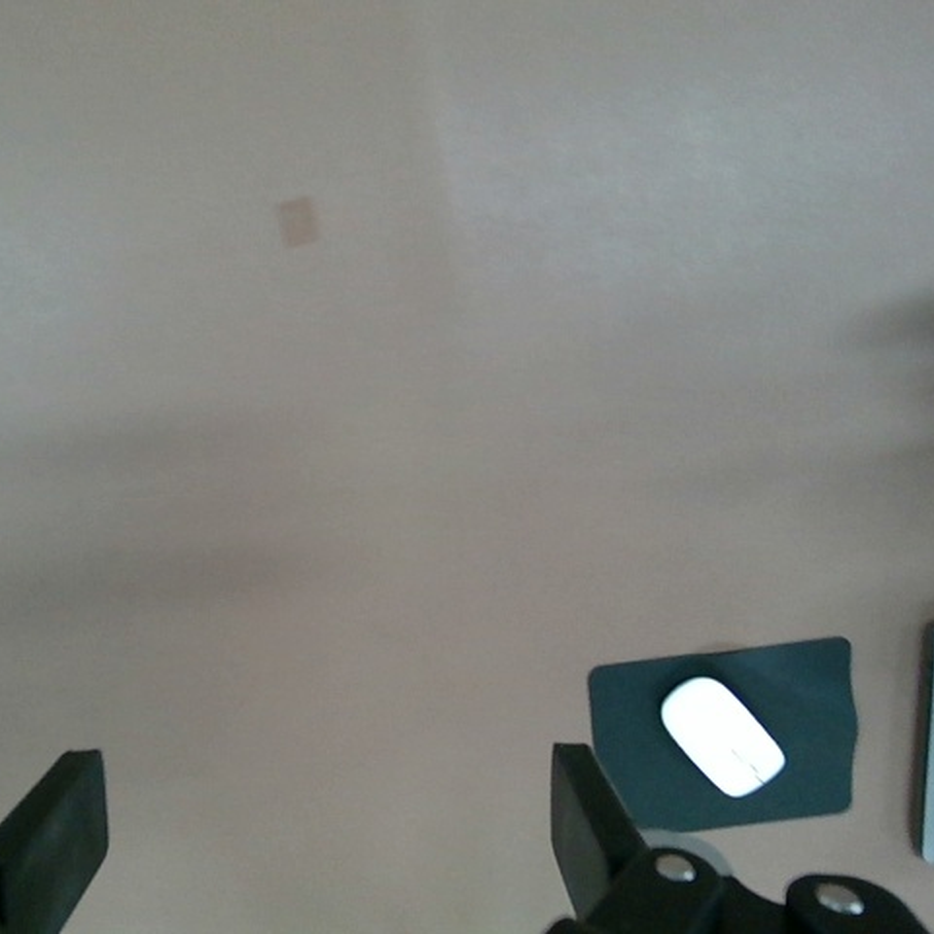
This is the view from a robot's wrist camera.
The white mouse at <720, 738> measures 5.5 cm across.
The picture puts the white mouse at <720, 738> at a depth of 57.4 cm.
